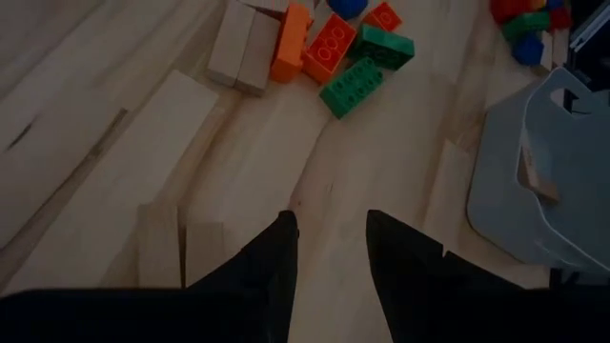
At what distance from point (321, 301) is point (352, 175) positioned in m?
0.116

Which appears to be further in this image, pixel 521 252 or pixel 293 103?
pixel 521 252

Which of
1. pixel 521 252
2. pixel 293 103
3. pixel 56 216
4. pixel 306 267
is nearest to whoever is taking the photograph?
pixel 56 216

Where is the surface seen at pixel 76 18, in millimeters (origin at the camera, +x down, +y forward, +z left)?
(-120, 234, 176)

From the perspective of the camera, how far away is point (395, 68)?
0.346 m

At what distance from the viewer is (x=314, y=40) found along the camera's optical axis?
0.290 meters

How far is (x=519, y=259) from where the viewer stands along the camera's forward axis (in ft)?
1.146

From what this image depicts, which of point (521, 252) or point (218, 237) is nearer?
point (218, 237)

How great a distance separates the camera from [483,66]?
16.51 inches

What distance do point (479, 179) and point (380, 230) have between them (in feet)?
1.001

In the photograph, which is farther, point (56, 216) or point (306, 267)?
point (306, 267)

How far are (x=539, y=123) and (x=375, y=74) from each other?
259 mm

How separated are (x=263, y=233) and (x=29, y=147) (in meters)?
0.214

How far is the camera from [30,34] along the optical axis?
220 millimetres

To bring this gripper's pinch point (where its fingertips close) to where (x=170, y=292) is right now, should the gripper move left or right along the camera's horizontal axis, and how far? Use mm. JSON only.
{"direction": "left", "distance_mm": 26}

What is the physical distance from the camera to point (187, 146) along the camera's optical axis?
0.244m

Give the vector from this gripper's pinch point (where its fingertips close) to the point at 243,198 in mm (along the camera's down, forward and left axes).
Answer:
(0, 142, 62)

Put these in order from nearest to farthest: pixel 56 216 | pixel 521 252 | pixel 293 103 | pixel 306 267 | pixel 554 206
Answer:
pixel 56 216 < pixel 306 267 < pixel 293 103 < pixel 521 252 < pixel 554 206

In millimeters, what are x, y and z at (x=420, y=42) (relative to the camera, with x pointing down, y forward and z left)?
(-164, 381, -141)

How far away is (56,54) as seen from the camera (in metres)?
0.223

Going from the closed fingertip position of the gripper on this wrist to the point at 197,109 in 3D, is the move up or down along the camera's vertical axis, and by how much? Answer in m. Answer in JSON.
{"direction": "up", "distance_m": 0.073}

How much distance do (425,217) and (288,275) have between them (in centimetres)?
27.1

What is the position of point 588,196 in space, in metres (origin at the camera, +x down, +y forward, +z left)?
(0.026, 0.362, -0.334)

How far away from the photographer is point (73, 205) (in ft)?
0.677

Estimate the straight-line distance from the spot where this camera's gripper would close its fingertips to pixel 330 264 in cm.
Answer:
16.9

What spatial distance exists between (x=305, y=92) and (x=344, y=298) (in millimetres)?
192

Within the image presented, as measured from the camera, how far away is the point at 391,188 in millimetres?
311
